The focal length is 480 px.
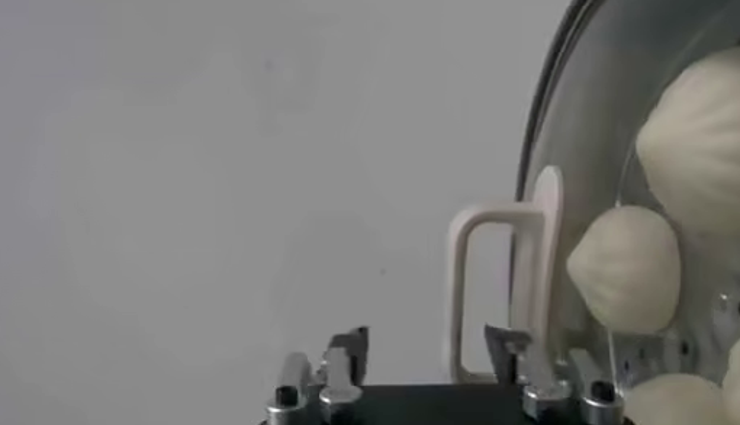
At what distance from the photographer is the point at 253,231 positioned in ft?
1.832

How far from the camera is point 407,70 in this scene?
1.721ft

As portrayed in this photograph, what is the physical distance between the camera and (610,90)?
25.9cm

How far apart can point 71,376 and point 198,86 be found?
381mm

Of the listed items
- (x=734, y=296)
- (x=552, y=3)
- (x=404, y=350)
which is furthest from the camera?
(x=404, y=350)

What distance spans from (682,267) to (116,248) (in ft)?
1.857

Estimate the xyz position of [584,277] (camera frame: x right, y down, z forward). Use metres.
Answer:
(0.125, 0.038, 0.269)

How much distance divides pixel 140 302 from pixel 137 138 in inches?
7.49

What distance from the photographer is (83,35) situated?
0.547 metres

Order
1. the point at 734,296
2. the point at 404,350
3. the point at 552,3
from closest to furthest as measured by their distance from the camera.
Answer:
the point at 734,296, the point at 552,3, the point at 404,350

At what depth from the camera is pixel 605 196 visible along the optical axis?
0.968 ft

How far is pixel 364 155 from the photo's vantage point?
0.539 meters

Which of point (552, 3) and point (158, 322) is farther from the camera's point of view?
point (158, 322)

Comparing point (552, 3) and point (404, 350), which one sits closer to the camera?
point (552, 3)

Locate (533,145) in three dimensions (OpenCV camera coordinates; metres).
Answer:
(0.108, -0.044, 0.308)

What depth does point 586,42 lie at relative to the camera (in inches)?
9.54

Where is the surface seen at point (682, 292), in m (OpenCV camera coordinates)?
(0.170, 0.043, 0.245)

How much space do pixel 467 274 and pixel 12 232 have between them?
0.529 meters

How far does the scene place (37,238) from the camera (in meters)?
0.575

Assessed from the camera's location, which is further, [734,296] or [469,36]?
[469,36]

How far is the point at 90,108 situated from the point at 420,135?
1.210 feet

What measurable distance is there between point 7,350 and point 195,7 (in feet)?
1.507

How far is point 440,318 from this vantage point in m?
0.553
